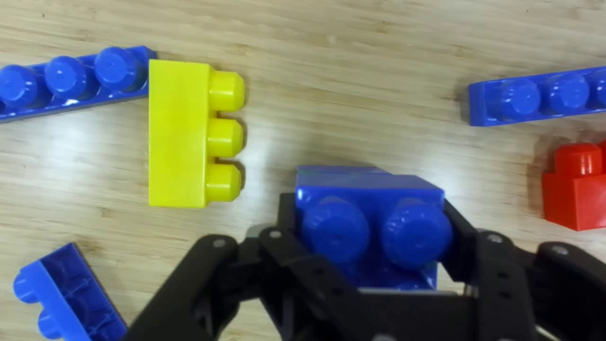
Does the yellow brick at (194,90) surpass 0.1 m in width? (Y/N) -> N
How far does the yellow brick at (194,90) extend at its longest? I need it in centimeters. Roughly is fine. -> around 10 cm
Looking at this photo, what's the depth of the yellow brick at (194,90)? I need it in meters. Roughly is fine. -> Estimated at 0.23 m.
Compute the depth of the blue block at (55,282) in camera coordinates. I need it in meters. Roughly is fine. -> Roughly 0.25 m.
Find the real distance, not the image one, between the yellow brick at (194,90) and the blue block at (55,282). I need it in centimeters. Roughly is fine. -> roughly 17 cm
